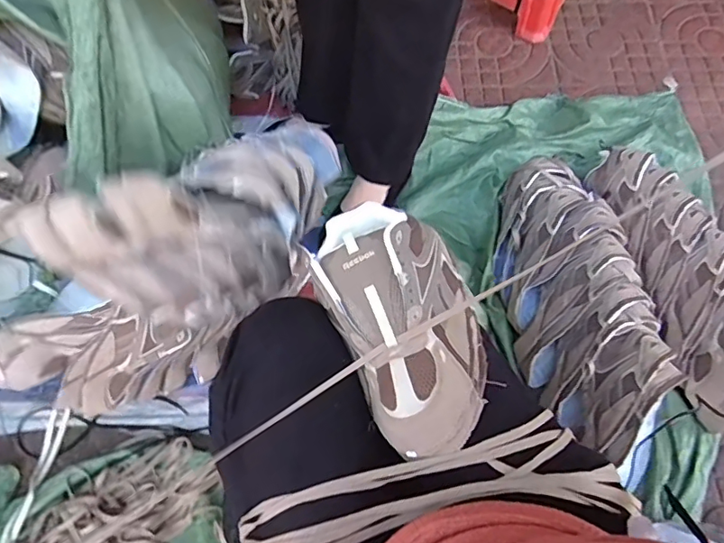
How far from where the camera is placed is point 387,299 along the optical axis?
0.508 meters

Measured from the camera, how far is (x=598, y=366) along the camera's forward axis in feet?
2.526

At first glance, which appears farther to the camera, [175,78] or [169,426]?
[169,426]

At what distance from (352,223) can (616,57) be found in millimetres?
891

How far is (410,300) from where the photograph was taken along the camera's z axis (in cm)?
50.9

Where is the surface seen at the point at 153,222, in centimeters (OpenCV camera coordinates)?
(-22.7, -5.4, 57.8)

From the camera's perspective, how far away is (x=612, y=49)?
3.756 ft

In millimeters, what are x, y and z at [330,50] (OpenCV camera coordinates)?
(-49, -344, 819)

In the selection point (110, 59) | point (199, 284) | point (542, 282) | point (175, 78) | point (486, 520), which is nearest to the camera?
point (486, 520)

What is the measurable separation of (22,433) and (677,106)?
1349mm

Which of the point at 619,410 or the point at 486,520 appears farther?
the point at 619,410

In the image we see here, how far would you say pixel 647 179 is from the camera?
86.0 cm

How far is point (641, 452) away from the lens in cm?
82.6

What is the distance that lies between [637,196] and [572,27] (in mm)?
514

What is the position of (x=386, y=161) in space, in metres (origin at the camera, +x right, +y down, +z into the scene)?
(0.041, -0.187, 0.891)

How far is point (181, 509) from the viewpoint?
795mm

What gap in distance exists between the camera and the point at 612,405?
2.473 ft

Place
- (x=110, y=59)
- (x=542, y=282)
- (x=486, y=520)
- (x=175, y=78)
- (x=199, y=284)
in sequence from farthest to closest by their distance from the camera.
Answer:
(x=542, y=282)
(x=175, y=78)
(x=110, y=59)
(x=199, y=284)
(x=486, y=520)

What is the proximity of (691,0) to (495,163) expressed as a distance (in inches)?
26.22

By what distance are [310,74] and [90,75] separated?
1.216 ft

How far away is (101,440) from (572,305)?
2.532ft

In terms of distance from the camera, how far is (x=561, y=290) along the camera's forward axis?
0.815 meters

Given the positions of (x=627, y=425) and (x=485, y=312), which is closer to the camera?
(x=627, y=425)
